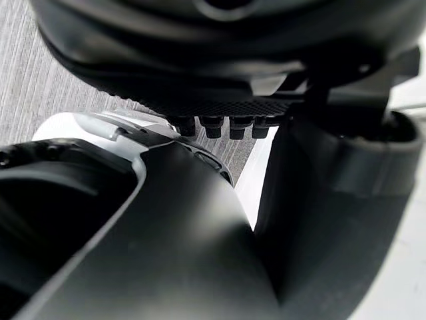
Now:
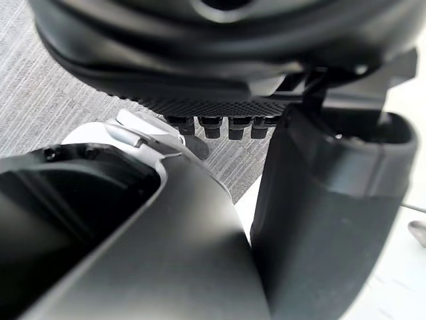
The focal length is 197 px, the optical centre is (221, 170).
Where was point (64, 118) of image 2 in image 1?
hidden
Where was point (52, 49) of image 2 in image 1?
on the gripper
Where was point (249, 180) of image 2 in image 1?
[248, 147]
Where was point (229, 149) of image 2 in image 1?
hidden
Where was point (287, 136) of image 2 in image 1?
on the gripper
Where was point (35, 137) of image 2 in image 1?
hidden
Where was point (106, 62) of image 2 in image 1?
on the gripper
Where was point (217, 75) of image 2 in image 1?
on the gripper
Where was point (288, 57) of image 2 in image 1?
on the gripper
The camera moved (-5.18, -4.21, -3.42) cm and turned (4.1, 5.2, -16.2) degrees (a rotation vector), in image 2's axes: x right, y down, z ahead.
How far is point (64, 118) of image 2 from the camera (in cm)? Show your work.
Same point in image 1: hidden, so can't triangulate
Depth by eye ≈ 55.0 cm
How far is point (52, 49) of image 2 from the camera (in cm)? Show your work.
Same point in image 1: it moves with the camera, so can't triangulate
Depth by eye ≈ 5.3 cm
